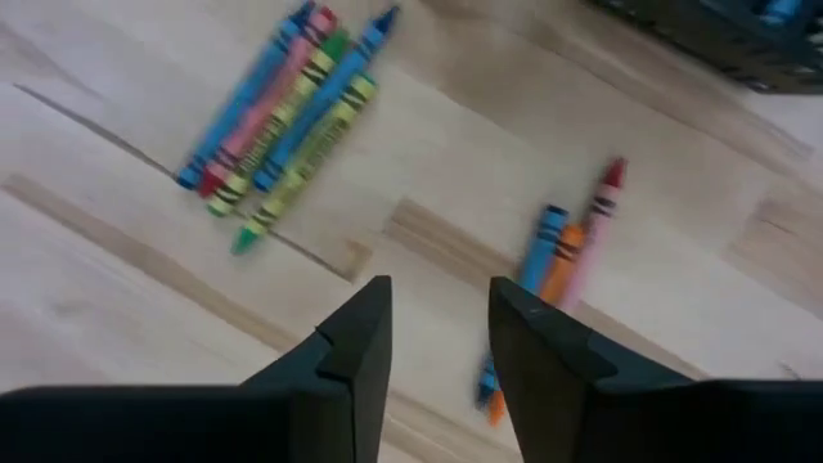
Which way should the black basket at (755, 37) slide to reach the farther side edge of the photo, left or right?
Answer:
left
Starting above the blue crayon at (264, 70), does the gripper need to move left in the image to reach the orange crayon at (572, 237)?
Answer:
no
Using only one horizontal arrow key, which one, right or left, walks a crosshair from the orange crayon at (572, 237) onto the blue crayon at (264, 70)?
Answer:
left
